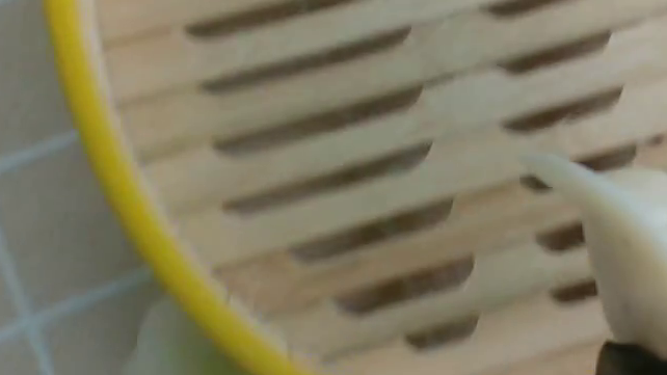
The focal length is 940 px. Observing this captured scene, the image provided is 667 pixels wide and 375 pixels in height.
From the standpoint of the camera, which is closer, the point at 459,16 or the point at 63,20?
the point at 63,20

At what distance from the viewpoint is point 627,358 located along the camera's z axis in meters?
0.109

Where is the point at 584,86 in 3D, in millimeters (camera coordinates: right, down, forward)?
(61, -25, 226)

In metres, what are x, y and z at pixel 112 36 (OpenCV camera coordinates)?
(-0.052, -0.035, 0.221)

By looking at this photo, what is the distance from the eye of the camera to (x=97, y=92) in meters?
0.187

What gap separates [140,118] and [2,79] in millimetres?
49

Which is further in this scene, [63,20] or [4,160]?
[4,160]

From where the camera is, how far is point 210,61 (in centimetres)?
22.4

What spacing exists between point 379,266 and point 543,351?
0.147 ft

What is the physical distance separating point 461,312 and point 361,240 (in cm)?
3.0

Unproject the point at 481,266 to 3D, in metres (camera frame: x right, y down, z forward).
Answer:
(0.036, 0.019, 0.225)

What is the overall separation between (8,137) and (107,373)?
0.218 ft

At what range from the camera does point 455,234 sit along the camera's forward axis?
0.740 ft

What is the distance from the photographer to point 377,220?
0.738 feet

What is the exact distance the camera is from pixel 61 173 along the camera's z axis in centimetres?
24.7

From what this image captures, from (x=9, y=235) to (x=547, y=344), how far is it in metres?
0.139

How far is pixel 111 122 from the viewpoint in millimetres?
188

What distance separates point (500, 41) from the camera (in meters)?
0.226

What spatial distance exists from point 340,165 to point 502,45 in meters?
0.049

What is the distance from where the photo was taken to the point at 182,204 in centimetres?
22.1
